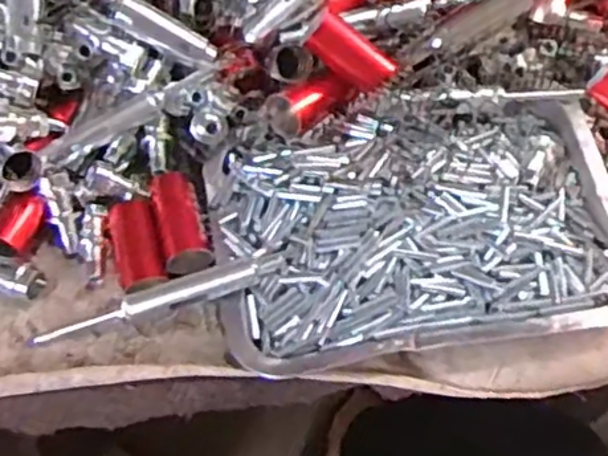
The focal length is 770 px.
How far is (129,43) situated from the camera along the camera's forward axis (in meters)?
0.526

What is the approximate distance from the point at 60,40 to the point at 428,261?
0.290 meters

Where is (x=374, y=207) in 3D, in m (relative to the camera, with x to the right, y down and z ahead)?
(0.044, -0.013, 0.479)

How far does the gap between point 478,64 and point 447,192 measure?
105 mm

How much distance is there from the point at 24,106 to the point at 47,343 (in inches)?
6.10

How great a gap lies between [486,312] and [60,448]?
0.621 metres

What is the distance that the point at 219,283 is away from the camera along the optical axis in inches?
18.29

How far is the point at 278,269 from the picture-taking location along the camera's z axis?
18.43 inches

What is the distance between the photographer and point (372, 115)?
502 millimetres

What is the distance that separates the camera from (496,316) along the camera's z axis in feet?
1.496

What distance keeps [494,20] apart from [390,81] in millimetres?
89

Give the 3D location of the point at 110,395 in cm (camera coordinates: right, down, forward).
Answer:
(-11.4, 9.9, 46.1)

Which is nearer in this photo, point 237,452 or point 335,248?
point 335,248

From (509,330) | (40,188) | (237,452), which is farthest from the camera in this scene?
(237,452)

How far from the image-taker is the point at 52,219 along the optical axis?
0.505 m

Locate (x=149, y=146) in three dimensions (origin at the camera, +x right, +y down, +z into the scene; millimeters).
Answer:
(-104, -55, 522)

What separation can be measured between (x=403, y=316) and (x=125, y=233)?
187mm

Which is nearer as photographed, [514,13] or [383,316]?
[383,316]

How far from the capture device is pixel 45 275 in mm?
503

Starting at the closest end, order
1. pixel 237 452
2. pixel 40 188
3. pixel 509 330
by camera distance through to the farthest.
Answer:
1. pixel 509 330
2. pixel 40 188
3. pixel 237 452

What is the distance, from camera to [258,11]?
545mm

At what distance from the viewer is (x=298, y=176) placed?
0.493 metres

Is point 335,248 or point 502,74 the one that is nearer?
point 335,248
